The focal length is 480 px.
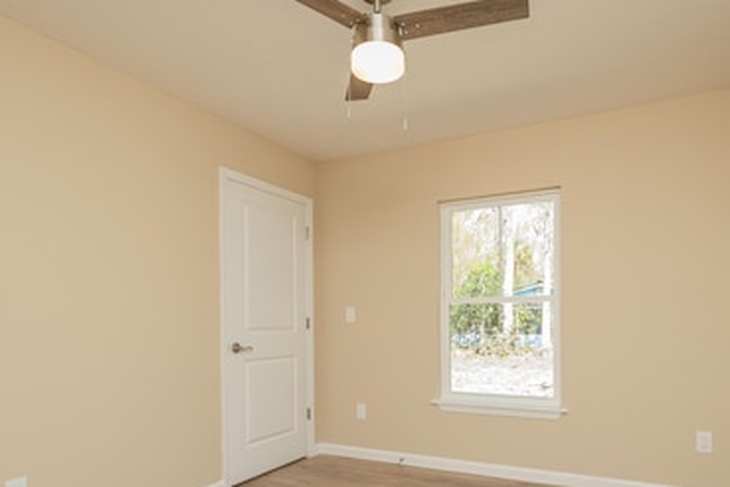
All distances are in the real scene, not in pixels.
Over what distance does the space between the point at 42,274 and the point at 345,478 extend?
2243 mm

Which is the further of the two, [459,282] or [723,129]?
[459,282]

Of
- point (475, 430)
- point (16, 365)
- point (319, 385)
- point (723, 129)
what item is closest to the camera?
point (16, 365)

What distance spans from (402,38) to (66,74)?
5.82 ft

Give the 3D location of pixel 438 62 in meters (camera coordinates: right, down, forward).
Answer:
(0.40, -0.91, 2.64)

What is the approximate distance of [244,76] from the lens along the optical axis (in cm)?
290

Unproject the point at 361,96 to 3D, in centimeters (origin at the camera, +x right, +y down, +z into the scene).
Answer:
(0, -62, 225)

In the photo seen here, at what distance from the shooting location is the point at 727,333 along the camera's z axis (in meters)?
2.62

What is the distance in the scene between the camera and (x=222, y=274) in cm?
337

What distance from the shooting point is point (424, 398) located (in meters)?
3.60

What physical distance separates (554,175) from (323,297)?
210 centimetres

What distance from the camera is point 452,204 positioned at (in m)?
3.74

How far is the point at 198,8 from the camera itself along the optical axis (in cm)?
234

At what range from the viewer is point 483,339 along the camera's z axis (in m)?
3.49

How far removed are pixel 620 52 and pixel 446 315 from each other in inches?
79.6

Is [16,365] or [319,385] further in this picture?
[319,385]

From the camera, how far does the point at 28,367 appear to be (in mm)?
2339

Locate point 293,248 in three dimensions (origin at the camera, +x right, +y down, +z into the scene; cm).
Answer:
(-55, 8, 401)

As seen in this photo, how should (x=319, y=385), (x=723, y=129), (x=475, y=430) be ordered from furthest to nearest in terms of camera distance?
1. (x=319, y=385)
2. (x=475, y=430)
3. (x=723, y=129)

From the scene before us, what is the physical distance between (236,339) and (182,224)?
2.76ft

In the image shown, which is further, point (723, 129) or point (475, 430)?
point (475, 430)

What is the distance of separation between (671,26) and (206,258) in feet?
9.39

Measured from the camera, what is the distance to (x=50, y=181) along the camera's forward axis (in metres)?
2.55
